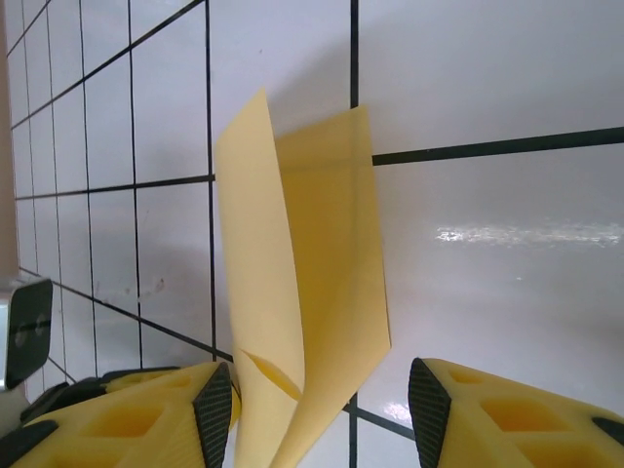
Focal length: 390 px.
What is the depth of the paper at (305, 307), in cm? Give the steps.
Real size ≈ 13.7 cm
Edges: (294, 132), (315, 440)
Apparent size = √((315 − 294)² + (440 − 132)²) = 309 px
Depth = focal length × real size ÷ apparent size = 390 × 13.7 ÷ 309 = 17.3 cm
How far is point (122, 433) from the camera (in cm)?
7.0
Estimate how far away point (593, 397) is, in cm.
10.2
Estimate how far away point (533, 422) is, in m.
0.067
